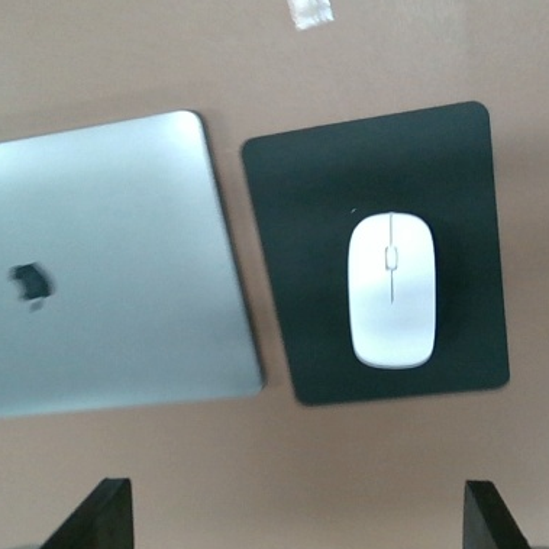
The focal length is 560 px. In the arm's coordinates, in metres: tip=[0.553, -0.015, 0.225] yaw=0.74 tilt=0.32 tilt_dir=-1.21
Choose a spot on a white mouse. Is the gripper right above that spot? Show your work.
White mouse: pixel (393, 264)
Going straight down, the gripper lands at: (358, 247)
Error right in the picture: about 0.023 m
Error up in the picture: about -0.010 m
Picture right, in the arm's axes = (cos(yaw), sin(yaw)) = (cos(0.74), sin(0.74)) = (0.738, 0.674)
Picture up, in the arm's axes = (-sin(yaw), cos(yaw)) = (-0.674, 0.738)
Move = error right * picture right + error up * picture up = 0.023 * (0.738, 0.674) + (-0.010) * (-0.674, 0.738) = (0.024, 0.008) m
Target = tip + move = (0.553, -0.015) + (0.024, 0.008) = (0.577, -0.007) m
Length of the move = sqrt(0.024^2 + 0.008^2) = 0.025 m
Lined up (within 0.02 m)? 0.025 >= 0.02, so no
